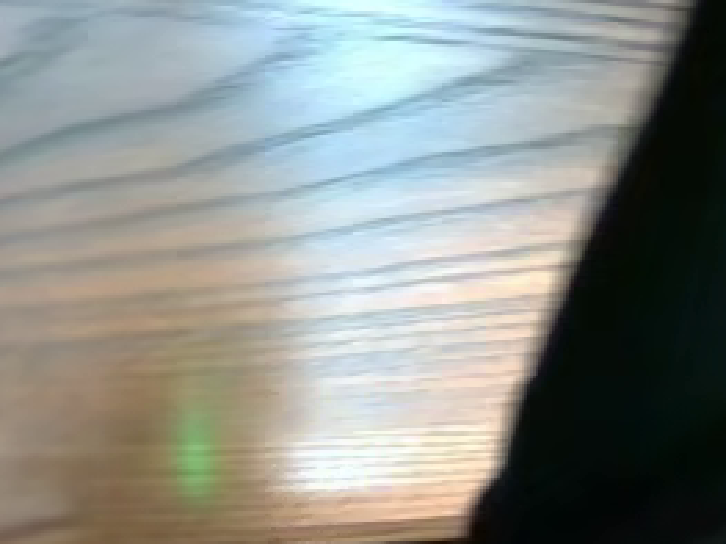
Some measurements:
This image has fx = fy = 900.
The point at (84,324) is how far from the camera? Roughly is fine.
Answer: It's about 7 inches away.
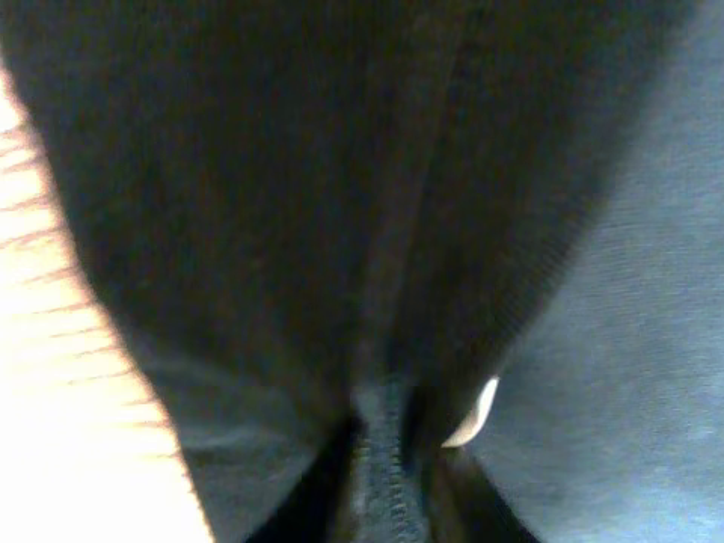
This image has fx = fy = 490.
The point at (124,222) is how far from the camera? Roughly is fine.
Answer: It's about 4 inches away.
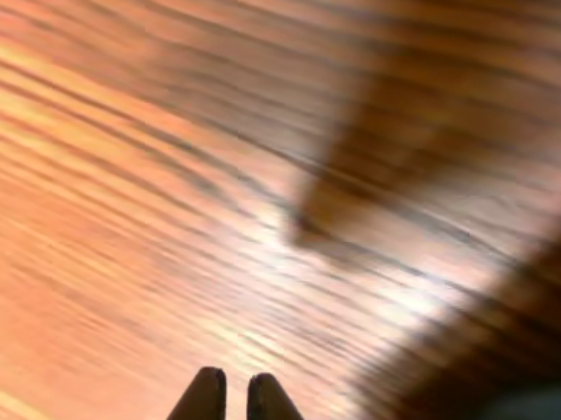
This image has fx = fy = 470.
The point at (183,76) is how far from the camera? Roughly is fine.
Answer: It's about 4 inches away.
